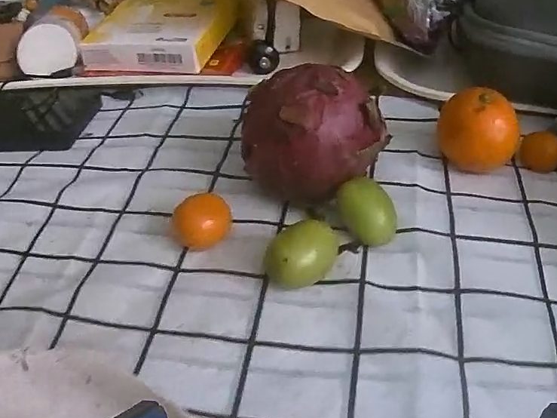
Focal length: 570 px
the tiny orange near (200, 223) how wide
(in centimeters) 3.1 cm
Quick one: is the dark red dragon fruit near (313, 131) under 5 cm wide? no
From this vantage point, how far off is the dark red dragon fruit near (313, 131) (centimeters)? 27.1 cm
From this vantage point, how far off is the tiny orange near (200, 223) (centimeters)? 27.5 cm
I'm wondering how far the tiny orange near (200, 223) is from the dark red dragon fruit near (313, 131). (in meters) 0.072 m
